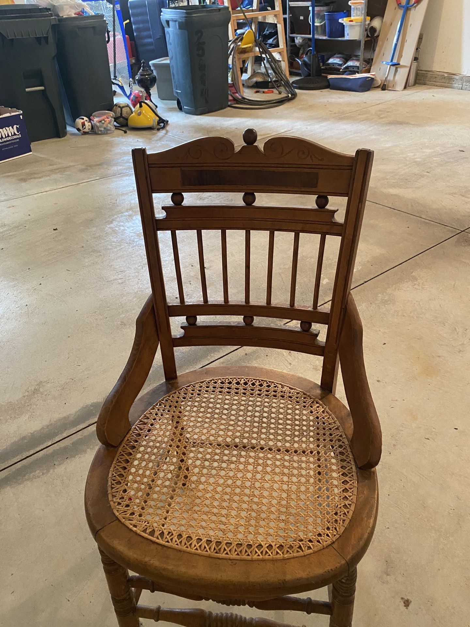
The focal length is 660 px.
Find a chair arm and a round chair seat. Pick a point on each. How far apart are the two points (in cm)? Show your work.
Chair arm: at (359, 391), depth ≈ 101.3 cm
Round chair seat: at (233, 486), depth ≈ 102.2 cm
Difference in the image plane ≈ 24.3 cm
Depth difference = 102.2 - 101.3 = 0.9 cm
Total distance = √(difference in the image plane² + depth difference²) = √(24.3² + 0.9²) = 24.3 cm
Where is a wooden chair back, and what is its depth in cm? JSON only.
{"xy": [250, 217], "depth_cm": 108.0}
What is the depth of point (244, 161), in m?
1.04
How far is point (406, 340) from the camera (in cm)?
153.9
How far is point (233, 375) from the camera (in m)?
1.16
